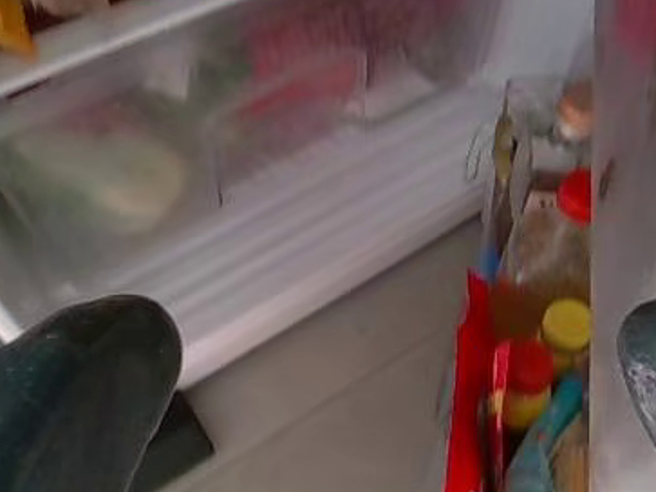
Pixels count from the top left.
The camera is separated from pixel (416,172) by 824 millimeters.
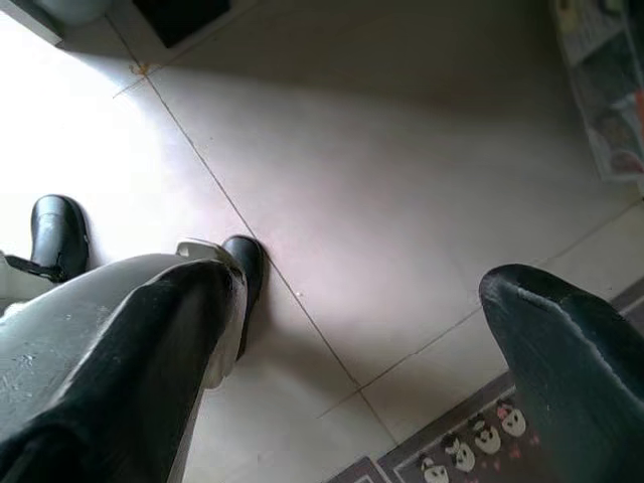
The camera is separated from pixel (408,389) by 663 millimeters.
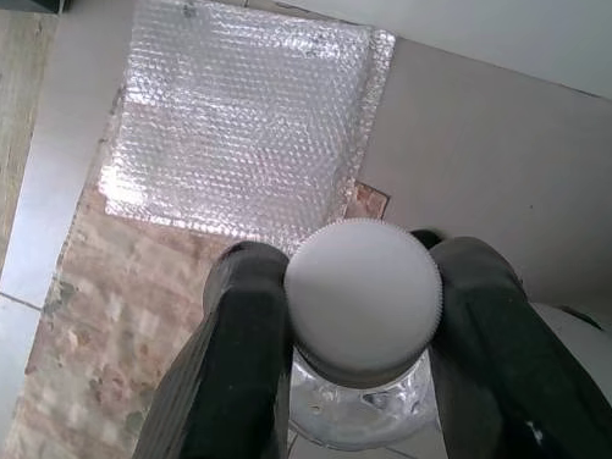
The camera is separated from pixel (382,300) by 79 millimeters.
